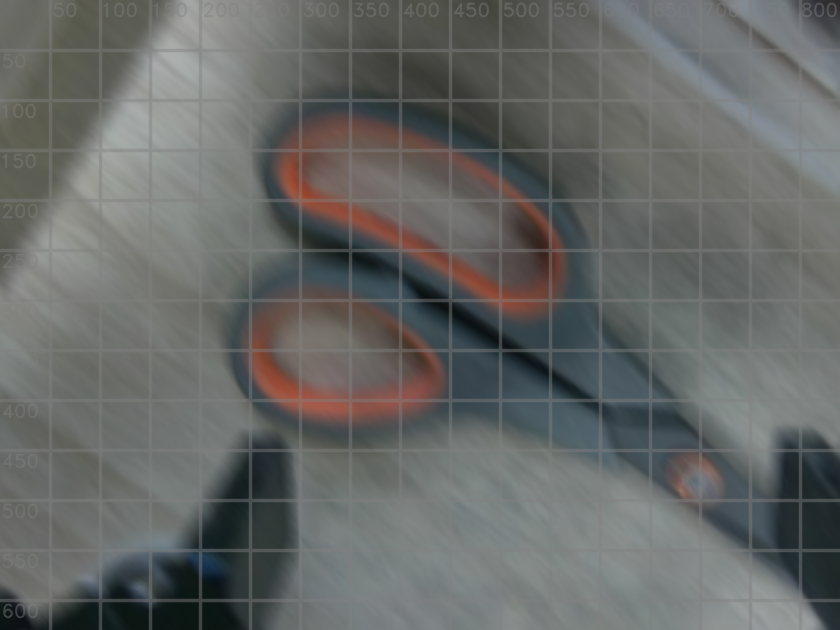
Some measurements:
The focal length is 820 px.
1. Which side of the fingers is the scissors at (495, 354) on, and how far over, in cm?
0.7 centimetres left.
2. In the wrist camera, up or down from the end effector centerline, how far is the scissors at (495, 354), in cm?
1.0 centimetres up.
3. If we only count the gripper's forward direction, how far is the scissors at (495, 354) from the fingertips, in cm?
2.3 centimetres.
